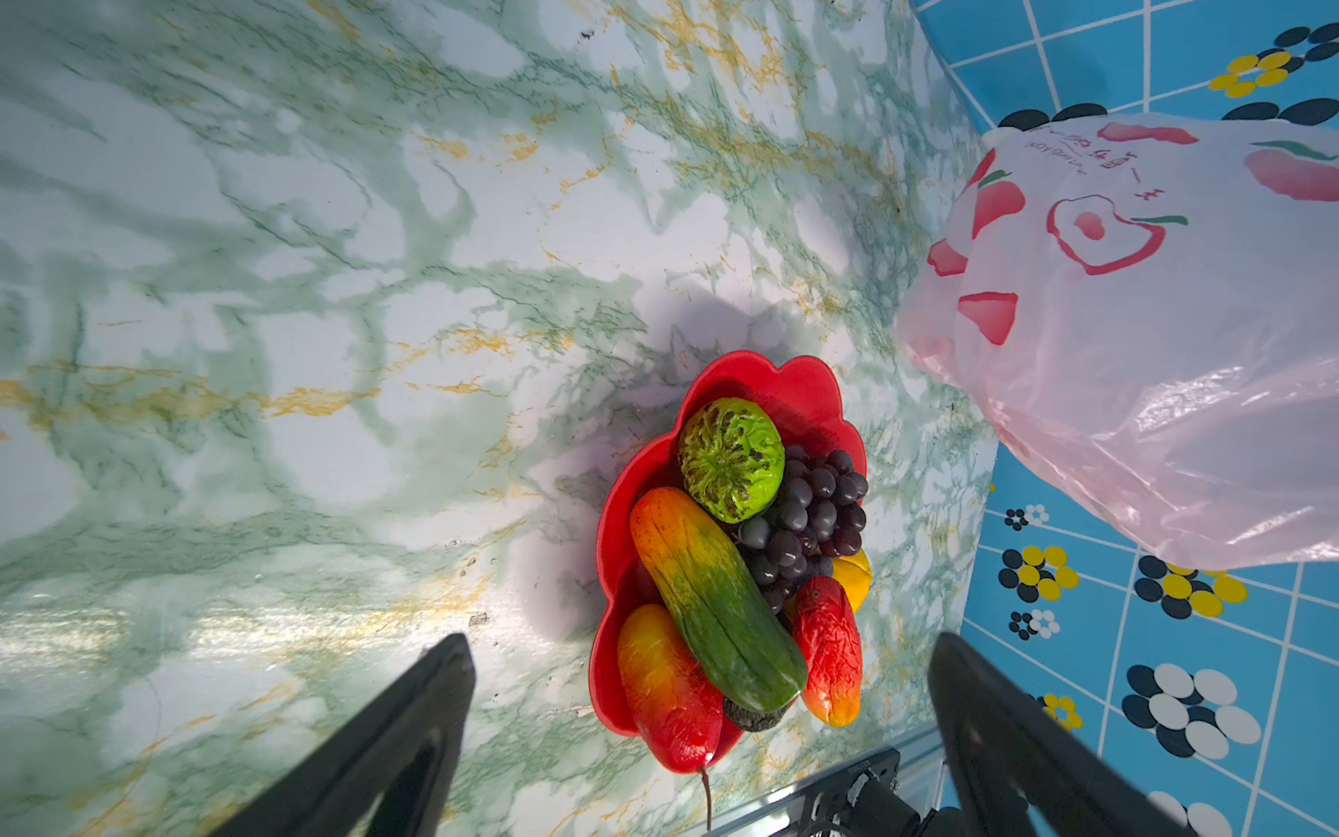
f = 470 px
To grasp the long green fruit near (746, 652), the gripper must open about 4.6 cm.
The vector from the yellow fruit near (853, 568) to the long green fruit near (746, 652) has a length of 13.5 cm.
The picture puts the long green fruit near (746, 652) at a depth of 24.0 cm.
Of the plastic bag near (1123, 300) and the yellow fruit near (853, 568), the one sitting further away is the yellow fruit.
